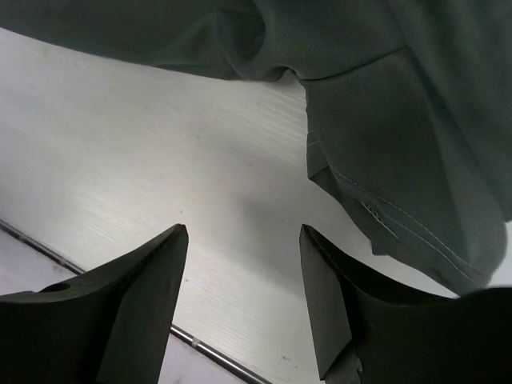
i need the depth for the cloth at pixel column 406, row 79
14.2 cm
